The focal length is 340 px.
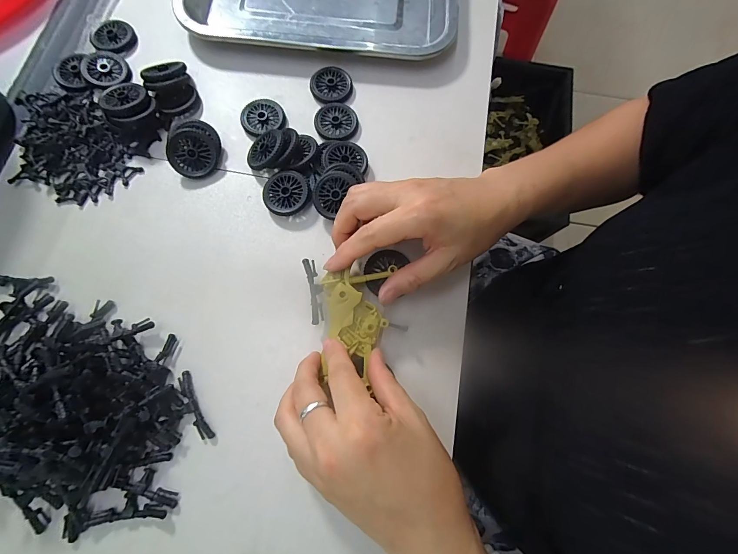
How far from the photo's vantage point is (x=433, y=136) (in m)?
0.312

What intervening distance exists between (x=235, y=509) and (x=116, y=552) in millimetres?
75

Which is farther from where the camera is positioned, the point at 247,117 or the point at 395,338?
the point at 247,117

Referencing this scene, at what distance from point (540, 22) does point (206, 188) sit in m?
1.016

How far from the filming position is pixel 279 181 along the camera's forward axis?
0.925 ft

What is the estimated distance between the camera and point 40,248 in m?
0.270

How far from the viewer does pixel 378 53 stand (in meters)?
0.313

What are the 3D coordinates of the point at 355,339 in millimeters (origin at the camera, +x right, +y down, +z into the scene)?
(-9, 44, 240)

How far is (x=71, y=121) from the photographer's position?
29.4 centimetres

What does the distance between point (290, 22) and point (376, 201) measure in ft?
0.800

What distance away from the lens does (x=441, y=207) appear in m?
0.221

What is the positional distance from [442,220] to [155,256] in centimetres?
22.4

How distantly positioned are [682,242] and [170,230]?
44.6 centimetres

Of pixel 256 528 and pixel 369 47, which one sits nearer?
pixel 256 528

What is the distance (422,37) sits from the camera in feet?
1.121

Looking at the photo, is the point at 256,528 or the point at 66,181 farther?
the point at 66,181

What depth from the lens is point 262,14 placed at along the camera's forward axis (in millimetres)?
341

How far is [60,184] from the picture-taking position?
0.282m

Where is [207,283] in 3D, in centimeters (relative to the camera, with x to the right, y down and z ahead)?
(-12.6, 0.5, 26.8)

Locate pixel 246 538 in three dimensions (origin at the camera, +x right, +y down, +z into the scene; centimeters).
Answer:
(-7.9, 17.0, 22.3)

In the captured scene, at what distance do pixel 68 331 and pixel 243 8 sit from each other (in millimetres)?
330
